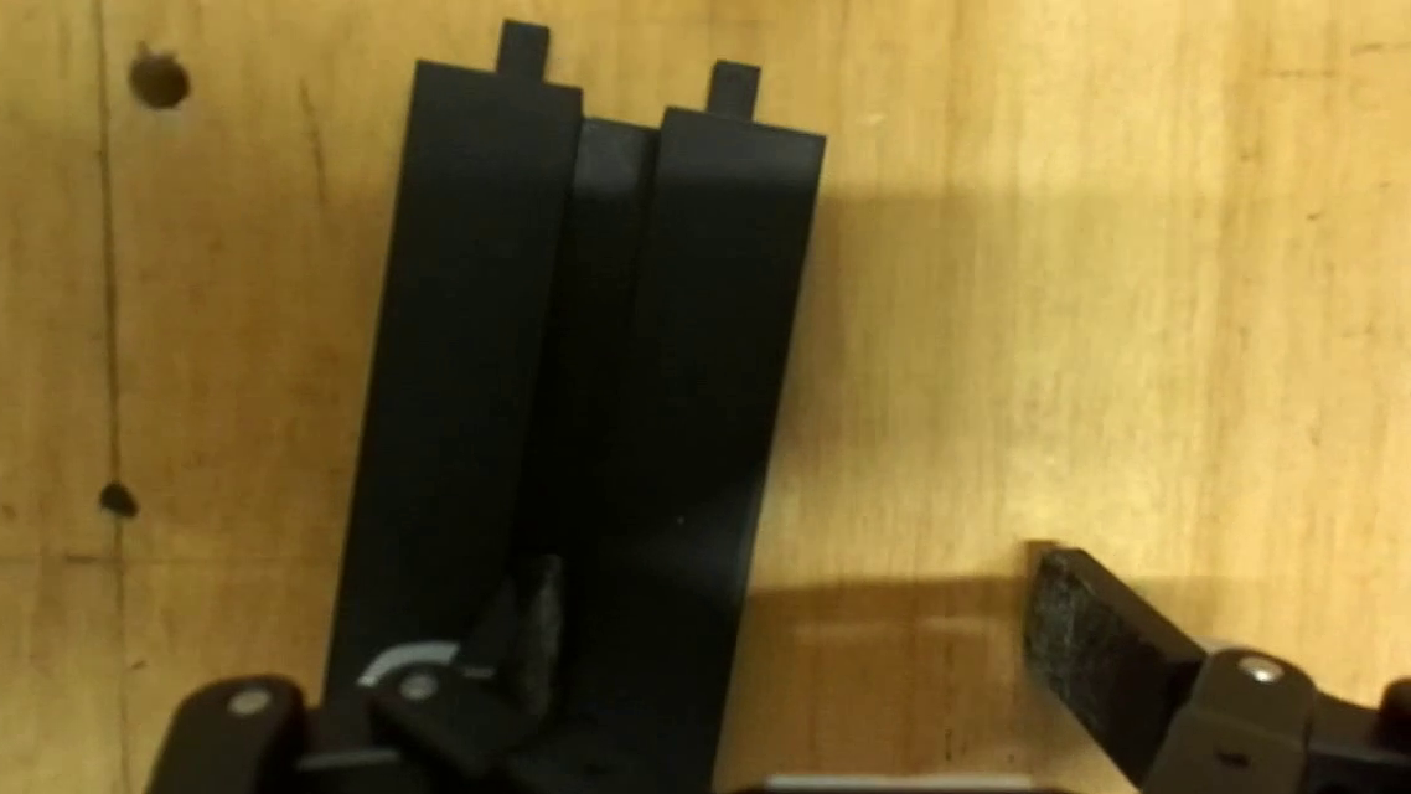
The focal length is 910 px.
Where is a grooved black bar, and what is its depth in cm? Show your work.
Pixel: (494, 125)
Edge pixels: (413, 640), (501, 77)
Span in the image = sqrt((501 - 413)^2 + (640 - 77)^2) = 570 px
Real span: about 9.4 cm
Distance from the camera = focal length * real span / span in the image = 910 * 9.4 / 570 = 15.0 cm
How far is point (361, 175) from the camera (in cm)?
15.2
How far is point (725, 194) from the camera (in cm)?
15.2
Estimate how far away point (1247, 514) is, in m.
0.163
